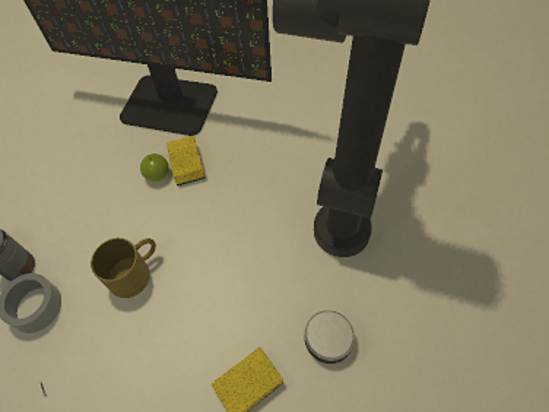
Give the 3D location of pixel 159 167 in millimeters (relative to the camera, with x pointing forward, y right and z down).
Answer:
(978, -251, -87)

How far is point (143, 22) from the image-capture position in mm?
910

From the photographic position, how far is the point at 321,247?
0.914 m

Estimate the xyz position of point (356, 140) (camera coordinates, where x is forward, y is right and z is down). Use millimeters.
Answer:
(665, 119, -96)

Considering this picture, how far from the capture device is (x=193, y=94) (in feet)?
3.734

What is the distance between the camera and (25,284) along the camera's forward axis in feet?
2.858

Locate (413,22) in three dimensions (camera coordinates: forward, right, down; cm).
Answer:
(49.8, 15.2, -20.2)

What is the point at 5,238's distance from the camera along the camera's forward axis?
824mm

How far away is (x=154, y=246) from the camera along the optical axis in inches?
34.97

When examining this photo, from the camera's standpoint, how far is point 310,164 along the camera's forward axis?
3.370 ft

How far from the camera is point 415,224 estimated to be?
3.095 feet

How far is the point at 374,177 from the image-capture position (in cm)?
75.1
